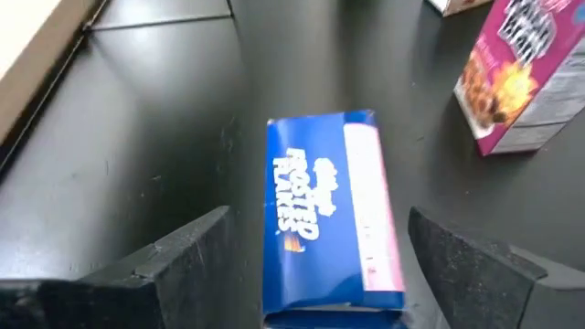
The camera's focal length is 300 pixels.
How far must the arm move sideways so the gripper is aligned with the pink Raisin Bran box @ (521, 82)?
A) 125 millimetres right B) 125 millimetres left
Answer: A
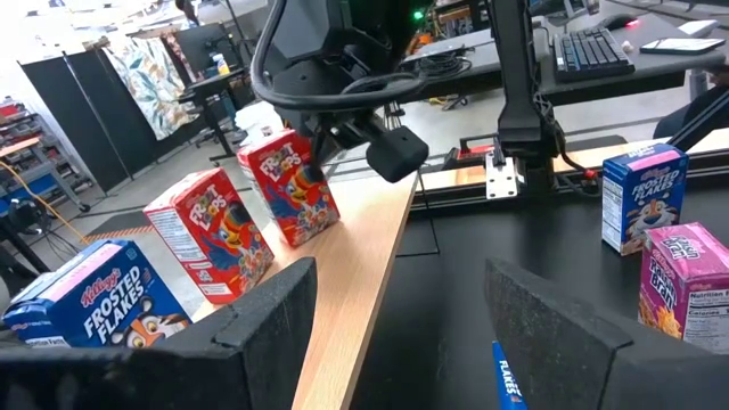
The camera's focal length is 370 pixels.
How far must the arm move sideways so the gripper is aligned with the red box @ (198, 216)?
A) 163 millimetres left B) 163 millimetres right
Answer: A
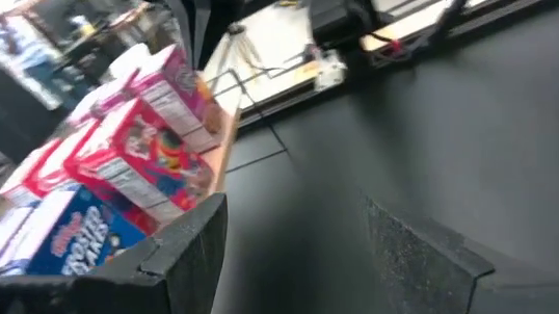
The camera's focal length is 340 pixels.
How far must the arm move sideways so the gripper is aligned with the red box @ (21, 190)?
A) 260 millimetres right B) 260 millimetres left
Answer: B
